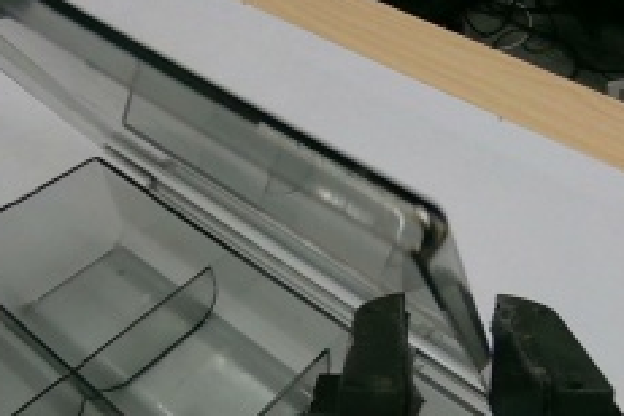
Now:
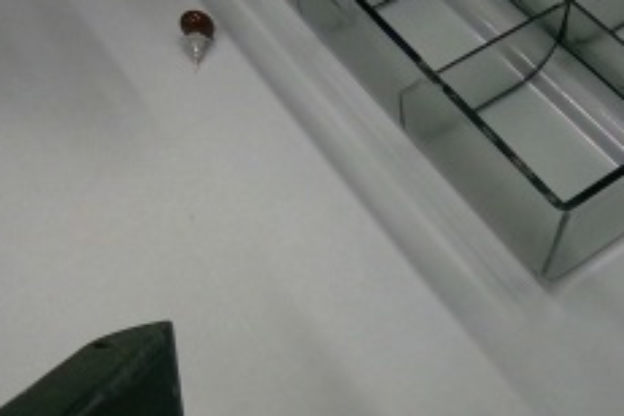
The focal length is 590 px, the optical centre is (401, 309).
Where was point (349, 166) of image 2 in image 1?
out of view
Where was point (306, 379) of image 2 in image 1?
out of view
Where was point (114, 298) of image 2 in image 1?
out of view
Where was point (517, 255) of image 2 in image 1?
out of view
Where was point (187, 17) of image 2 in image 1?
out of view
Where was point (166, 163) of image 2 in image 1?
out of view
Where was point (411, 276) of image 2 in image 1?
out of view
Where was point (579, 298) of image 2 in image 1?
out of view
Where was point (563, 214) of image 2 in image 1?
out of view
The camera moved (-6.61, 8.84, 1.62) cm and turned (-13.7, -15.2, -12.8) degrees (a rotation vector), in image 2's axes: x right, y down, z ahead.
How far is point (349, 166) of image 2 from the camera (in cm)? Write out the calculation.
Same point in image 1: out of view, so can't triangulate
Depth by eye ~ 18.3 cm
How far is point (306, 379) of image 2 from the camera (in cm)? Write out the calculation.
Same point in image 1: out of view, so can't triangulate
Depth by eye ~ 15.6 cm
